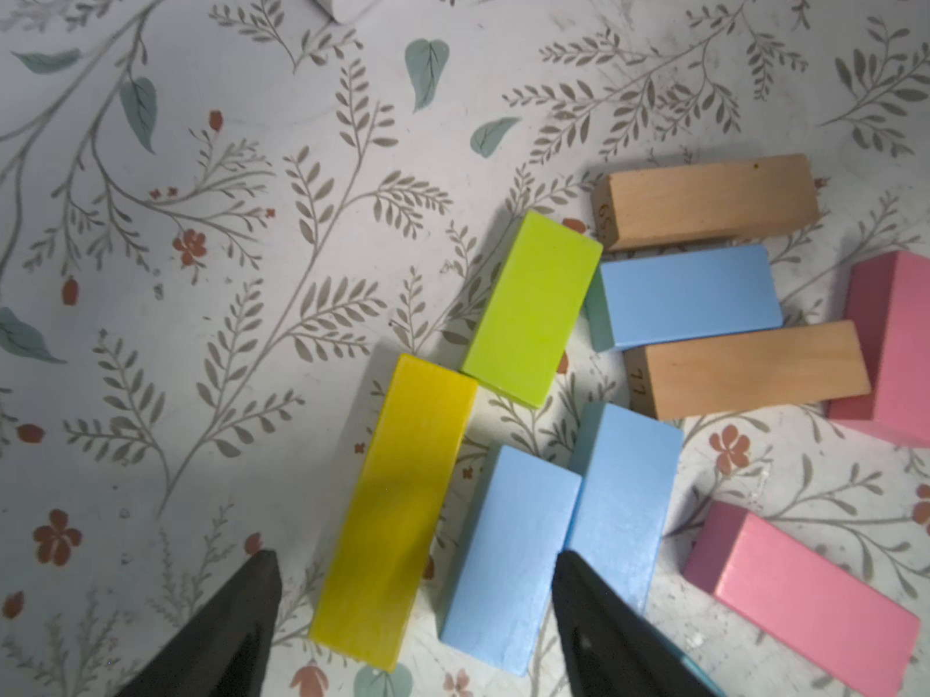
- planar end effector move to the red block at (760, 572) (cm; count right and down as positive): 11.2, 3.0
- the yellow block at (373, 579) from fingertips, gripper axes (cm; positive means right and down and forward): -1.3, 3.0, 1.8
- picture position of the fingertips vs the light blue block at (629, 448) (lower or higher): lower
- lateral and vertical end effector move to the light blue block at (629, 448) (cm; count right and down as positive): 7.2, 0.0
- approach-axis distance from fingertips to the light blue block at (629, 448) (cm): 4.0
